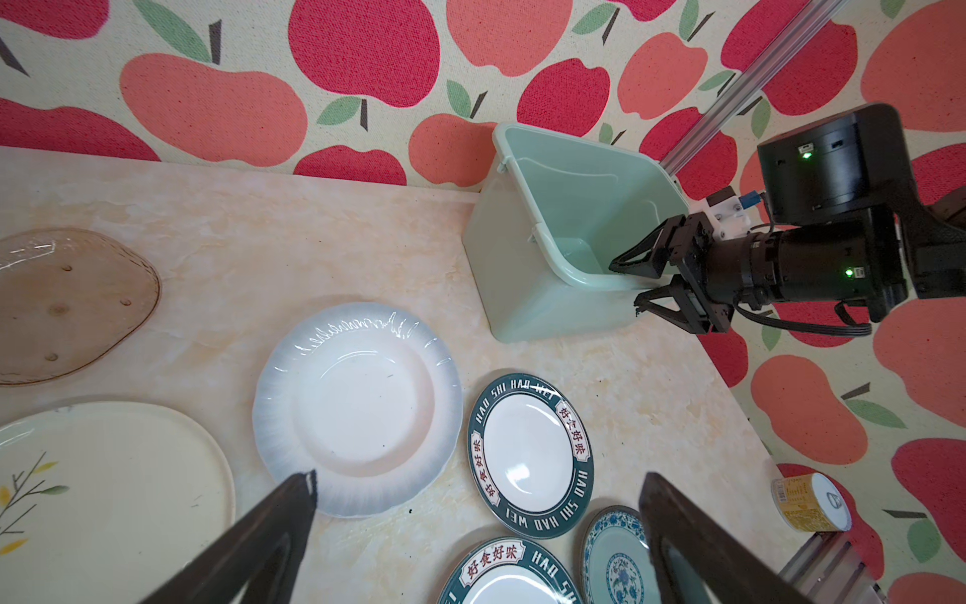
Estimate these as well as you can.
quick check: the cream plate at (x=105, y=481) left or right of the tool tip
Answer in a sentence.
To reach the cream plate at (x=105, y=481), the hand has to go left.
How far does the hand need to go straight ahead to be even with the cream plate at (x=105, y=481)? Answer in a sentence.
Looking down the gripper's axis, the fingertips are behind the cream plate at (x=105, y=481) by 12.0 centimeters.
